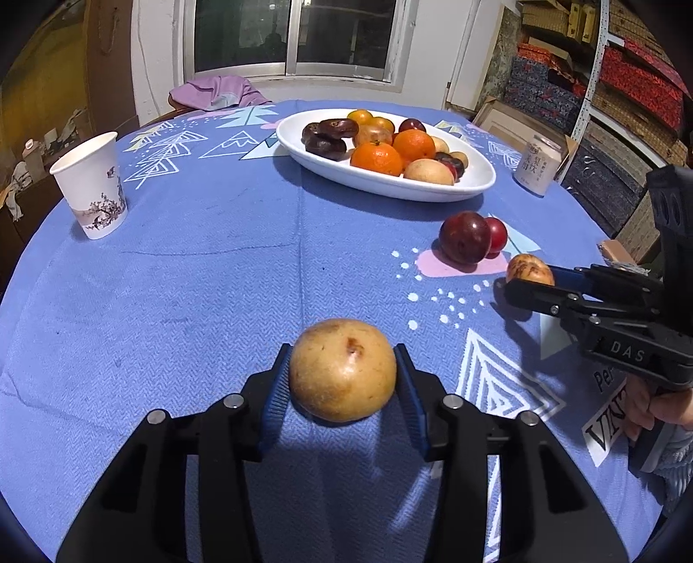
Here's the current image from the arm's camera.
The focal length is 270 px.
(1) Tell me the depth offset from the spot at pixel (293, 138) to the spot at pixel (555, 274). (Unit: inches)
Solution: -4.3 inches
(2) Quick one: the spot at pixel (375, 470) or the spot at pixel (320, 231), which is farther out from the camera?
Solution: The spot at pixel (320, 231)
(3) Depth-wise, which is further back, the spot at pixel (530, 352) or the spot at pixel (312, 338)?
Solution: The spot at pixel (530, 352)
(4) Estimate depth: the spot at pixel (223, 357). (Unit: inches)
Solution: 4.8 inches
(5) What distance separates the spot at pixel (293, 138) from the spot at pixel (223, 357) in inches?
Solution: 9.7 inches
